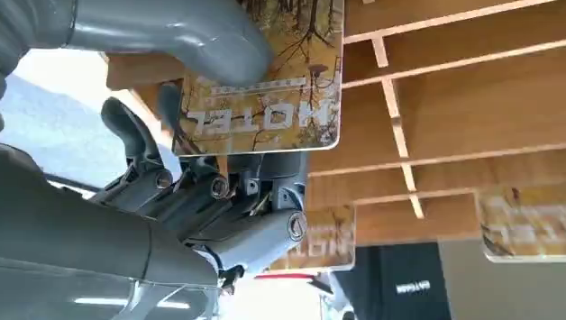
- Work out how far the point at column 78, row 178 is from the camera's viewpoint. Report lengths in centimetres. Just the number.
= 326
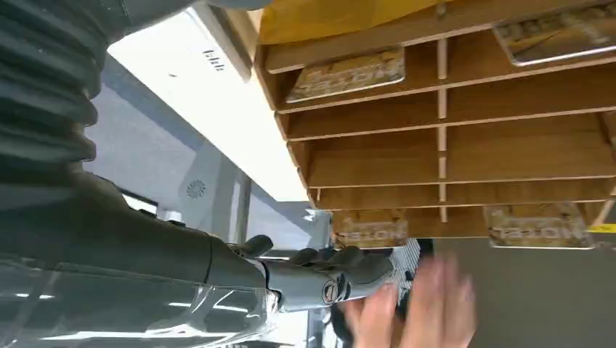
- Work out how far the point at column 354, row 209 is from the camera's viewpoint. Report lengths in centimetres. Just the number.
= 26
